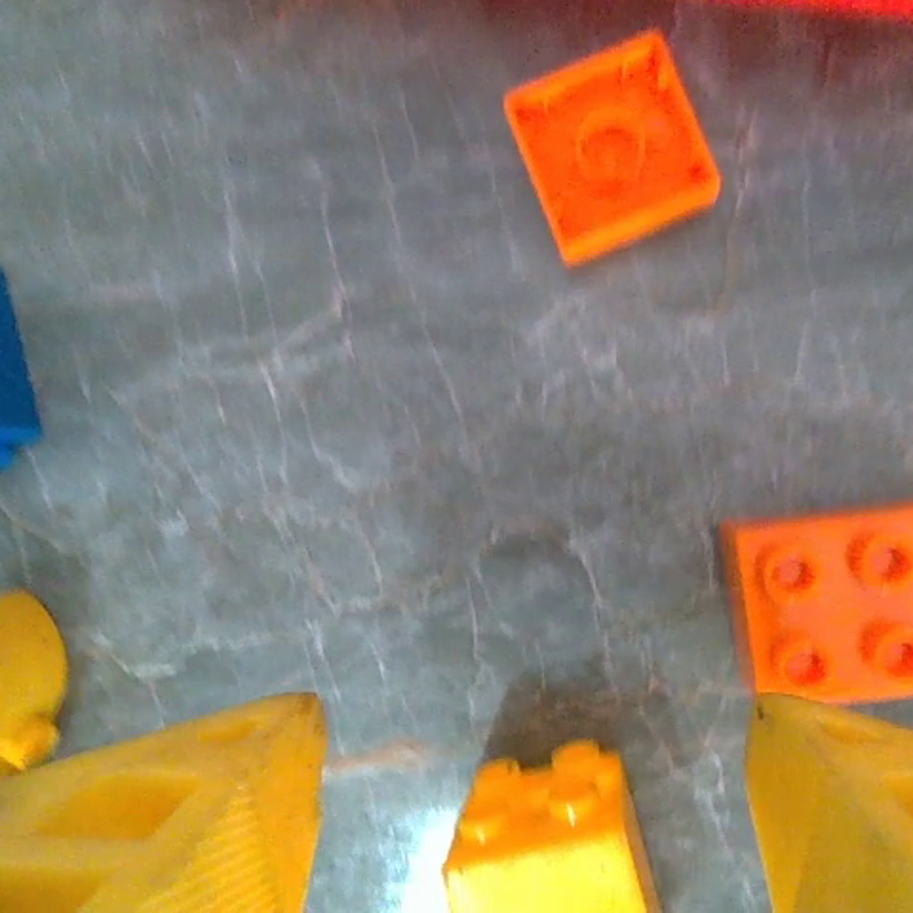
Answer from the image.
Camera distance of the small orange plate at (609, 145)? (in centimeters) About 14.0 cm.
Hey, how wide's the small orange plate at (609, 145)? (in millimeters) Probably around 31 mm.
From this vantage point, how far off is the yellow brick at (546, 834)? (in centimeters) 12.4 cm, roughly.
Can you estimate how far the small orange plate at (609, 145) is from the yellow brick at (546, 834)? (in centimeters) Somewhere around 12.4 cm.
